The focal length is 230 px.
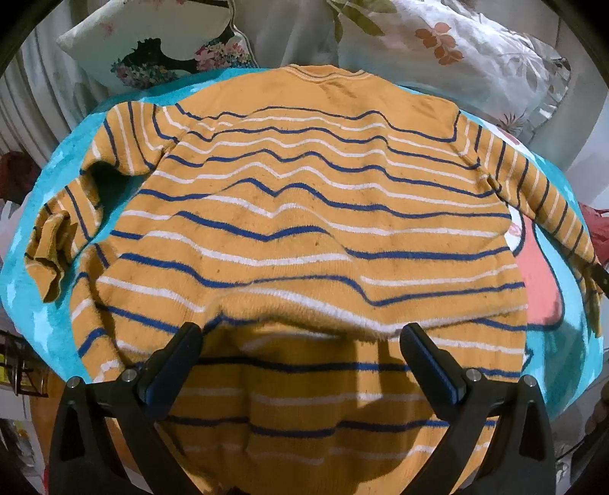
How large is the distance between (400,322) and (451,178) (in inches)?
6.65

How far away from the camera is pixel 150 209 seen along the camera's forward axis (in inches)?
7.03

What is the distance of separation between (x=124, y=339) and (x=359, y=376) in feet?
0.507

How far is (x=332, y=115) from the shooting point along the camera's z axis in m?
0.226

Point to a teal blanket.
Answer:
[57, 179]

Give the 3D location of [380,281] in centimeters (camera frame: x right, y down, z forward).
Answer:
(5.4, 1.8, 15.3)

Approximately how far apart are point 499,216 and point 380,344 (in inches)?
7.17

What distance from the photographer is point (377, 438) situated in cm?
10.7

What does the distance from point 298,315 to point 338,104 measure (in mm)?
238

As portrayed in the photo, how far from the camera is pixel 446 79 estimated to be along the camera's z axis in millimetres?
253

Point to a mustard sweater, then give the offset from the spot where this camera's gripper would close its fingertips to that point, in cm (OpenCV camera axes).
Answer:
(305,213), offset (0.3, -6.4, 3.4)

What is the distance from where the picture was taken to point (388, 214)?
6.99 inches

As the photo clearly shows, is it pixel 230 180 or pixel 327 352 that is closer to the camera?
pixel 327 352

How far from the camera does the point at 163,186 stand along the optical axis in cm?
18.8

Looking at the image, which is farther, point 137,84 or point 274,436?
point 137,84

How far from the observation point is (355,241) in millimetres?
168

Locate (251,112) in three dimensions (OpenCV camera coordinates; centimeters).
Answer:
(-5.9, -16.7, 23.5)

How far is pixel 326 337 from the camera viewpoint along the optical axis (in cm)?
12.8

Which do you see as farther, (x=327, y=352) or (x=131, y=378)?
(x=327, y=352)
